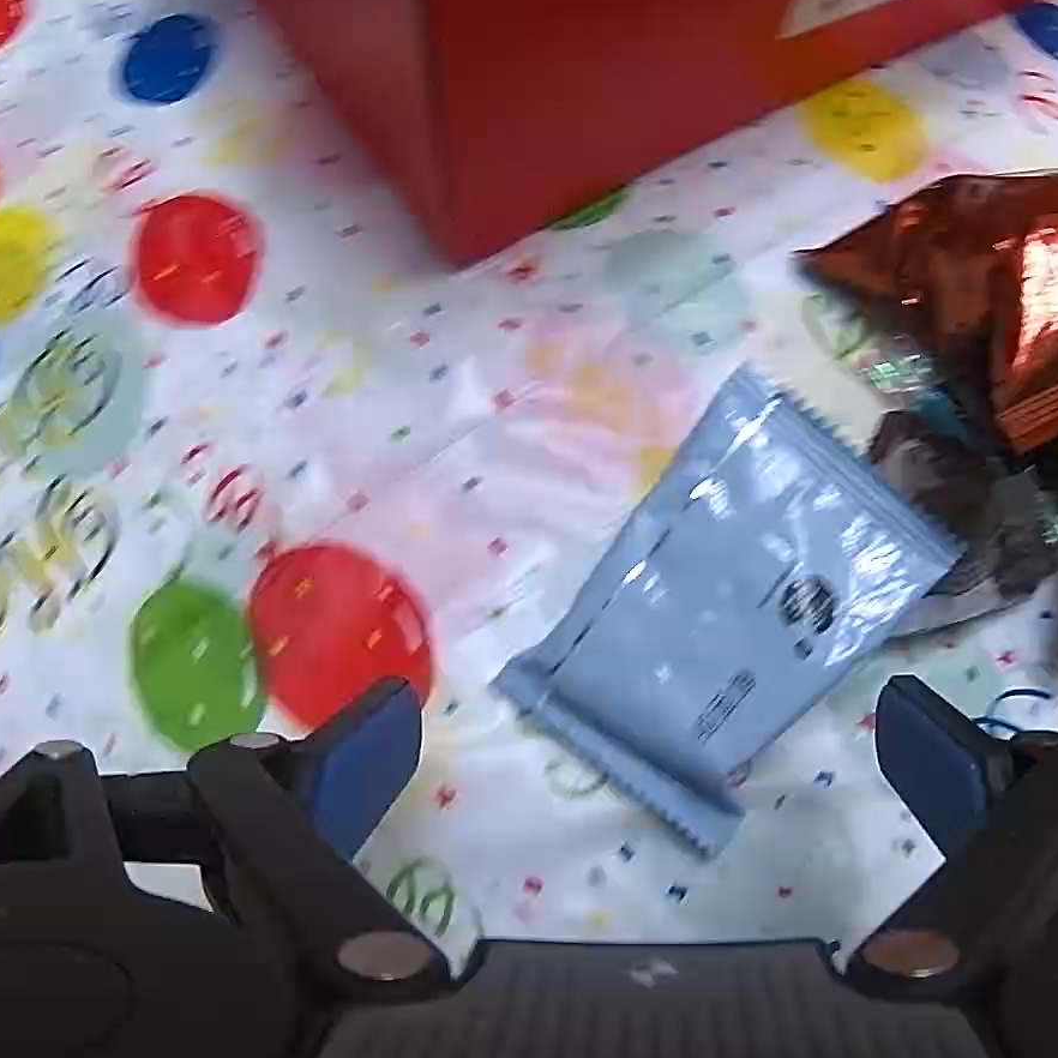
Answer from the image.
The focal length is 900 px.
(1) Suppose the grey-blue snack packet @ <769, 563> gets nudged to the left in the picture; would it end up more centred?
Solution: Yes.
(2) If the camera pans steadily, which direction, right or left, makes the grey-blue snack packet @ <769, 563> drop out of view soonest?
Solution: Left.
